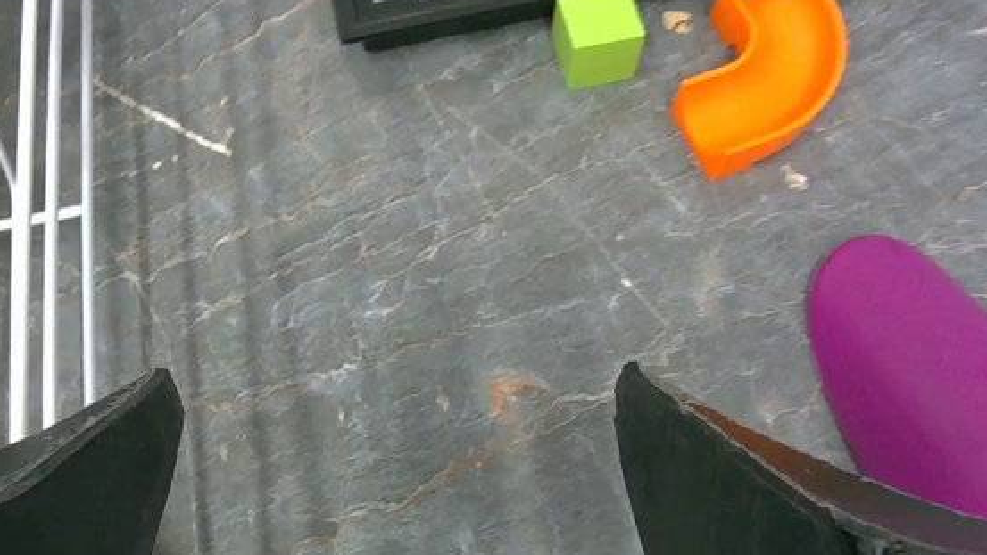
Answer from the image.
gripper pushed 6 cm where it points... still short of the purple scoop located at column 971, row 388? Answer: No
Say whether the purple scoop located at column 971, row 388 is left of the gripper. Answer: No
